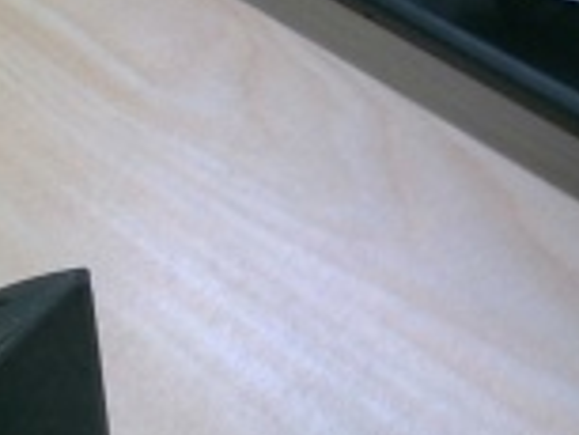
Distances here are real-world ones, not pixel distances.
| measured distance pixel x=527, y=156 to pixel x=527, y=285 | 3.1 centimeters |
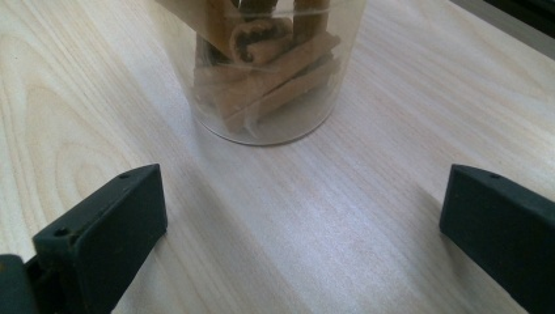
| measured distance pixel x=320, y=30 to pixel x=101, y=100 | 9.7 centimeters |
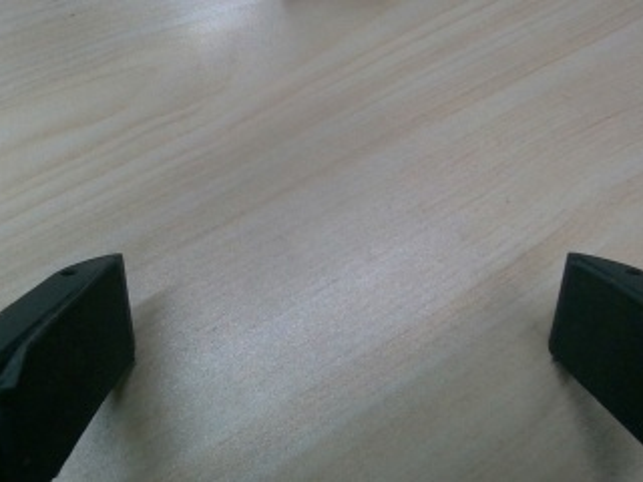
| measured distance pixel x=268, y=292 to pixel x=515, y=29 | 12.4 centimeters |
